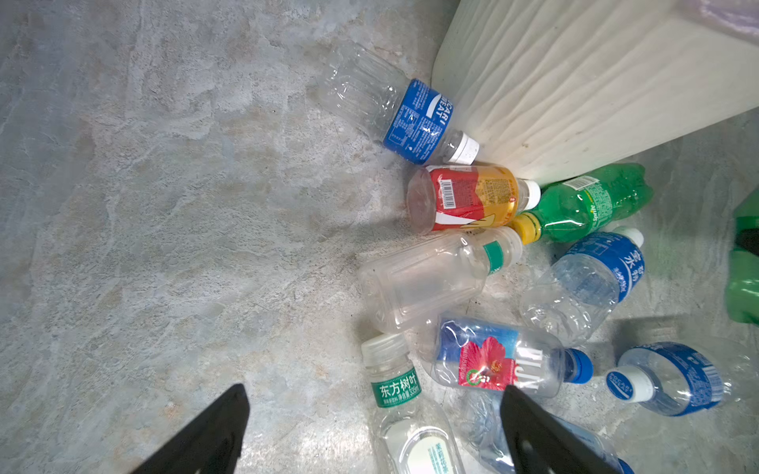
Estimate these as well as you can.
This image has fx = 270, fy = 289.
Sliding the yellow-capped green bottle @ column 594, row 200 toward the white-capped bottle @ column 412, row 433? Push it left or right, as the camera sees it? Left.
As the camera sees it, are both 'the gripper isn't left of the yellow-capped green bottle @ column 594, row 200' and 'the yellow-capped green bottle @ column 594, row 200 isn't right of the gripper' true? No.
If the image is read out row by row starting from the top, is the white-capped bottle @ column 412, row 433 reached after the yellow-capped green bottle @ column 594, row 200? Yes.
